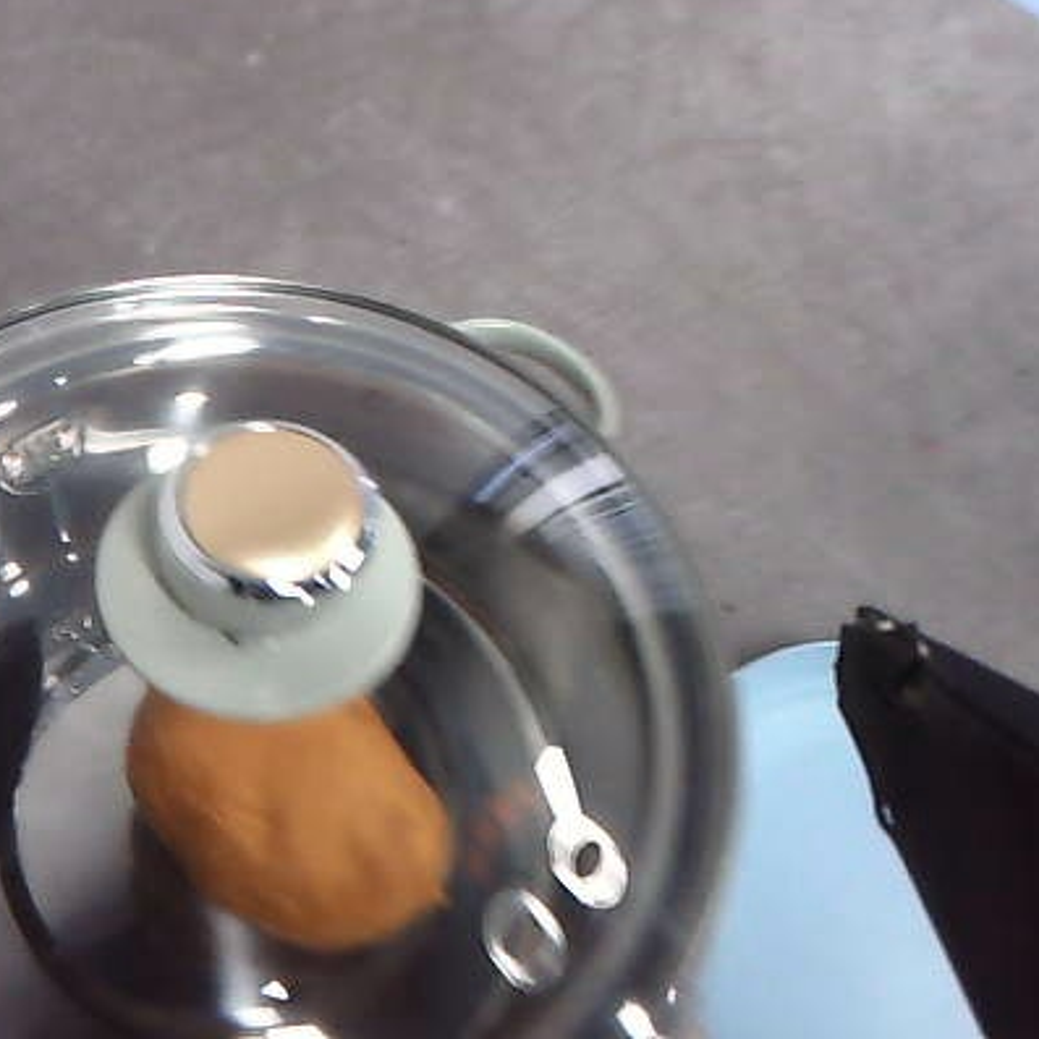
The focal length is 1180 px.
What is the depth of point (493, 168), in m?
0.65
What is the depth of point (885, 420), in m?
0.58
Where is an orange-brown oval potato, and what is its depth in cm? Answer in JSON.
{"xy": [302, 823], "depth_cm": 29.6}
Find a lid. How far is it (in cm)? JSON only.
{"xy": [545, 762], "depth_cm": 33.8}
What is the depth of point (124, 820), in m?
0.36
